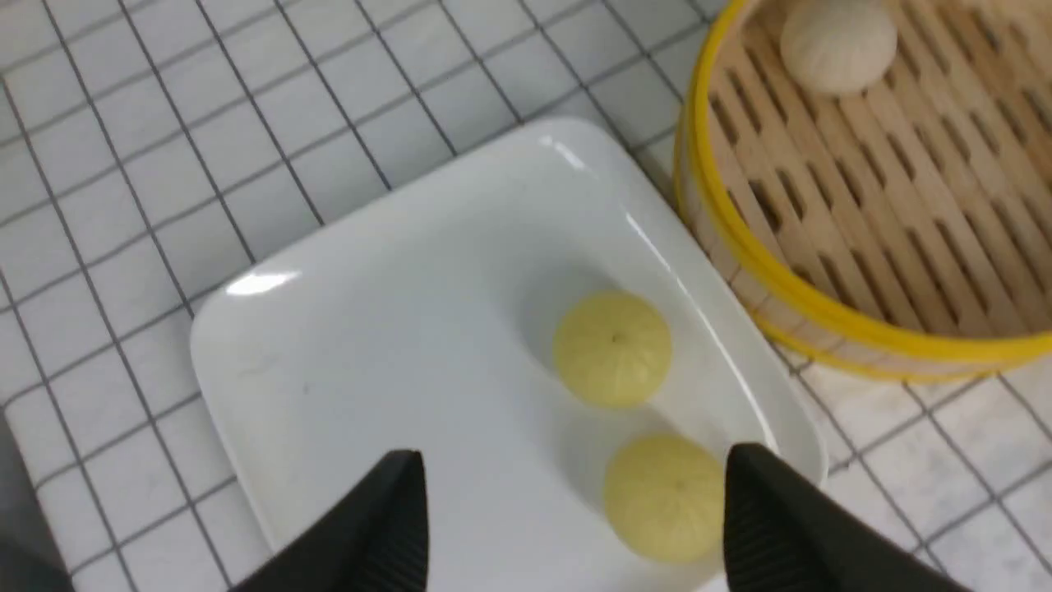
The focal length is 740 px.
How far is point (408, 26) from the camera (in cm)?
45.9
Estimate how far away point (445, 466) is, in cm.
36.0
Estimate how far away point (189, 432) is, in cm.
38.2
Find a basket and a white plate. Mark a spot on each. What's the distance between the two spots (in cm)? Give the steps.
Basket: pixel (864, 200), depth: about 35.4 cm
White plate: pixel (371, 346), depth: about 37.9 cm
Difference in the image plane: about 24.9 cm
Depth difference = 37.9 - 35.4 = 2.5 cm
Distance = sqrt(difference in the image plane^2 + depth difference^2) = sqrt(24.9^2 + 2.5^2) = 25.0 cm
